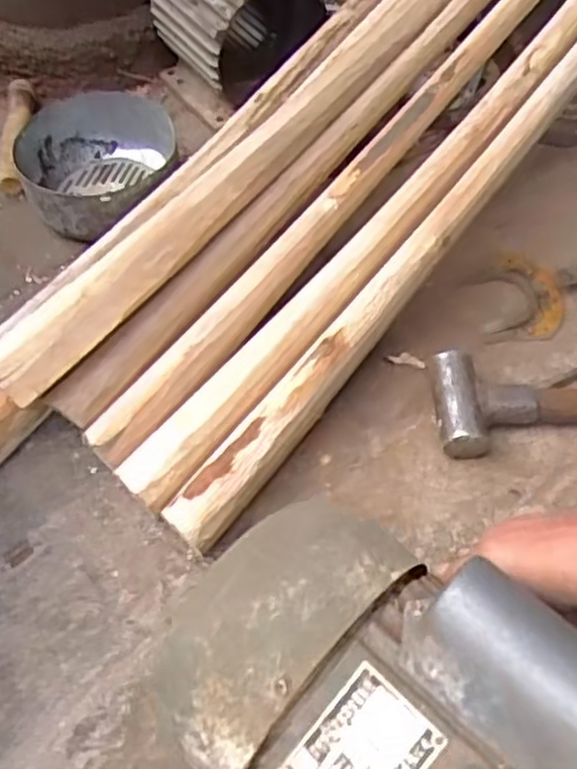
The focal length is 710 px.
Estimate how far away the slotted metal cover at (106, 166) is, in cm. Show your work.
Opposite edges: (38, 213), (160, 104)
Actual size ~ 18.5 cm
Size in the image = sqrt((160 - 38)**2 + (213 - 104)**2) = 164 px
Depth = focal length * actual size / size in the image = 710 * 18.5 / 164 = 80.1 cm
